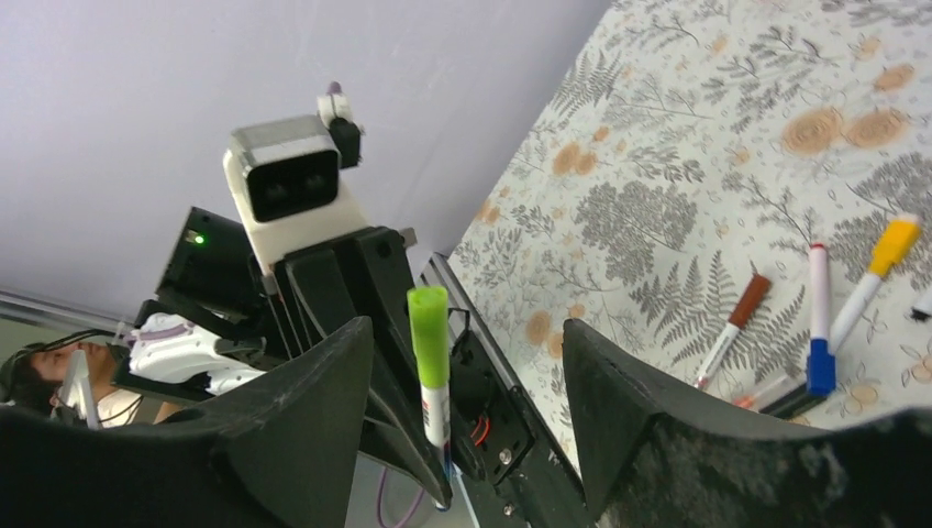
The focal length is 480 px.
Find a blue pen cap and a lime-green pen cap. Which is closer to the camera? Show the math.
Blue pen cap: pixel (820, 363), depth ≈ 28.5 cm
Lime-green pen cap: pixel (425, 297), depth ≈ 15.4 cm
Compare the depths: 15.4 < 28.5
Closer: lime-green pen cap
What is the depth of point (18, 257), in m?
0.612
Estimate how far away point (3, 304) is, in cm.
61.5
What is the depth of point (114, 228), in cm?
62.9
